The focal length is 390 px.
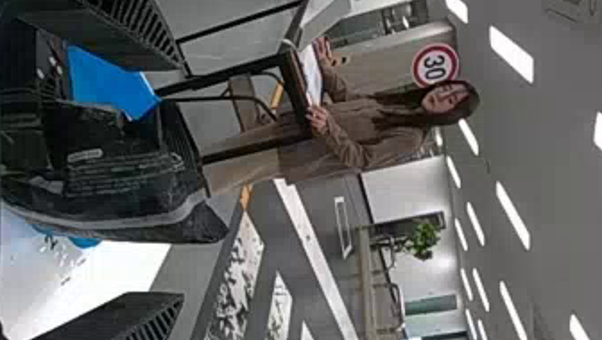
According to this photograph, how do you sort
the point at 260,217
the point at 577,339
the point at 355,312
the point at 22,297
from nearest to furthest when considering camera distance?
1. the point at 22,297
2. the point at 260,217
3. the point at 577,339
4. the point at 355,312

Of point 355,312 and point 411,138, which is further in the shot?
point 355,312

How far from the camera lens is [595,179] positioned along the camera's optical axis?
3.111 metres

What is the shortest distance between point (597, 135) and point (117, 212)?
3659 millimetres

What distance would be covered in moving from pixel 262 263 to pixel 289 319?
2.181ft

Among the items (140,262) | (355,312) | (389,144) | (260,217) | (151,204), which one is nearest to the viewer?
(151,204)

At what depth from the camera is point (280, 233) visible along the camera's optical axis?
12.461 feet

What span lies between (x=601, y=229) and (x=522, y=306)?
3.446 meters

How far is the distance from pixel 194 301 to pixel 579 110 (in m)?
3.383

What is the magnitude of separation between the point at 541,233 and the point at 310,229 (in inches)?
113.72

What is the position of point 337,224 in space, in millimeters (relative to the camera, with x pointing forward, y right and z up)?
(6771, 649, -957)

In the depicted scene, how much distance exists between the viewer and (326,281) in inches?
198.07

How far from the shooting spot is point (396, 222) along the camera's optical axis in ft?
32.830

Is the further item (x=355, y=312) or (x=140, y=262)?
(x=355, y=312)

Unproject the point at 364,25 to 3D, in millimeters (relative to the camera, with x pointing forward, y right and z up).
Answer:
(7370, 1214, 2738)

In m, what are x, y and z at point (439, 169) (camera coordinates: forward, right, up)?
(9.811, 3.576, 0.023)

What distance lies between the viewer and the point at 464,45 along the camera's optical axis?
6.177m

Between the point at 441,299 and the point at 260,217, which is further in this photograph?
the point at 441,299

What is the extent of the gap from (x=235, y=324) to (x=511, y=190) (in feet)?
15.322

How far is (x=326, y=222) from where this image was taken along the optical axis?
5.946 metres

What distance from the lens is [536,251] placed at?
4.944 m

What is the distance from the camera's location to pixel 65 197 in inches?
7.67

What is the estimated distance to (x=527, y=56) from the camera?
406.4 cm
